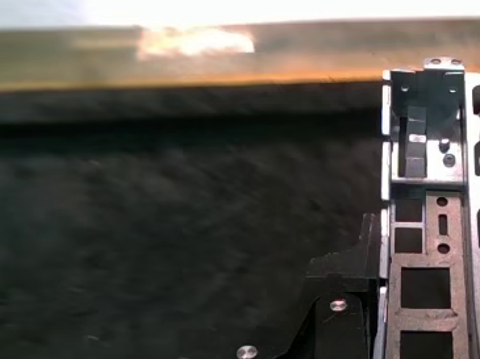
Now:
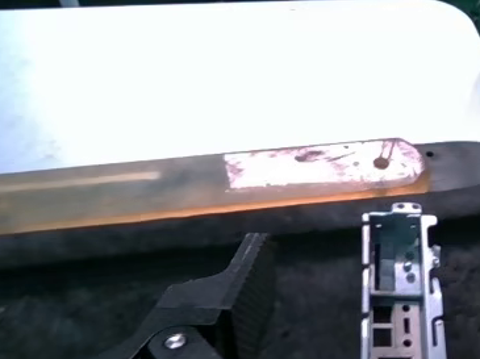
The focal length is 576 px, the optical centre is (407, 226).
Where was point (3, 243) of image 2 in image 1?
[97, 95]
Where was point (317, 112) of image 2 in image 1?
out of view
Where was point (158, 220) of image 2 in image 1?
[257, 82]
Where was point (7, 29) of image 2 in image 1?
out of view
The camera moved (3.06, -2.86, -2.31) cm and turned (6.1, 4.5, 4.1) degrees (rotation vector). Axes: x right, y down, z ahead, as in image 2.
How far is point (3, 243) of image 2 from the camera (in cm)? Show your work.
Same point in image 1: (97, 95)
Lens distortion: too large to triangulate
Depth by eye ≈ 26.8 cm
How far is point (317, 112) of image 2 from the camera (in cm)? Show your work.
Same point in image 1: out of view, so can't triangulate
Depth by eye ≈ 40.0 cm
